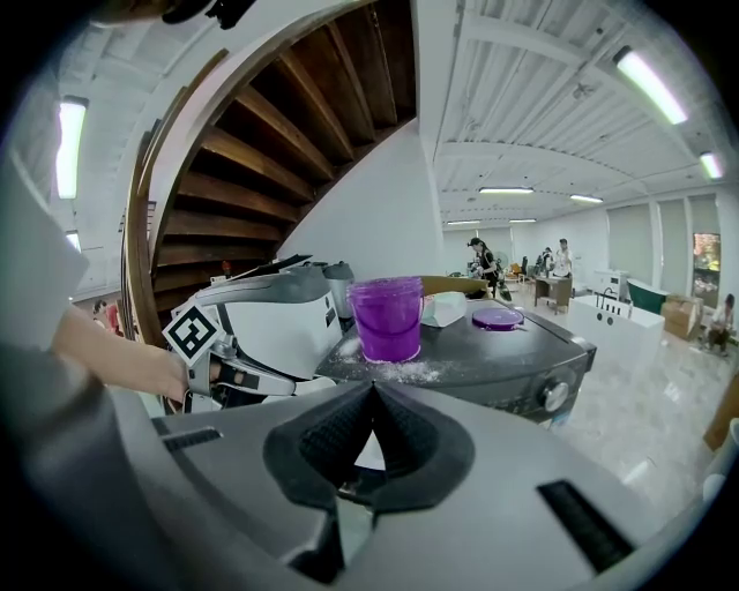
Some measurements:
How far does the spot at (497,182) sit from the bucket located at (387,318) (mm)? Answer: That's roughly 4264 millimeters.
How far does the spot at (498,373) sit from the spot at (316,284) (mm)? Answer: That's roughly 650 millimeters.
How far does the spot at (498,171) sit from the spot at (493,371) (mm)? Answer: That's roughly 3772 millimeters.
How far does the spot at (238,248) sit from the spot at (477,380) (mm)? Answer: That's roughly 1963 millimeters.
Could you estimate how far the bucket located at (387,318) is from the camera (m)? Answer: Maybe 0.328 meters.
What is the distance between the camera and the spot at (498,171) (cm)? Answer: I'd estimate 234.8 centimeters.
